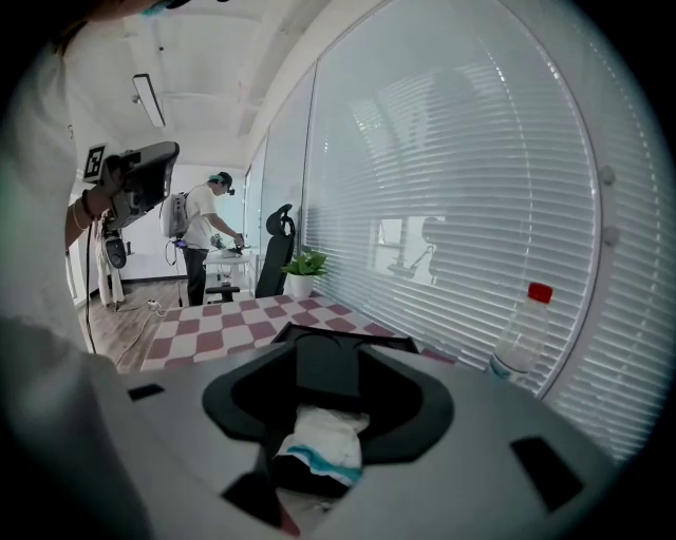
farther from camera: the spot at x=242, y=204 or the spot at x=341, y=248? spot at x=242, y=204
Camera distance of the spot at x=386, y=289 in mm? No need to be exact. 508
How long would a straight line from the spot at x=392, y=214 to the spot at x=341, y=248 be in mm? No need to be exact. 269
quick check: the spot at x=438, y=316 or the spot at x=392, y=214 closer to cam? spot at x=438, y=316
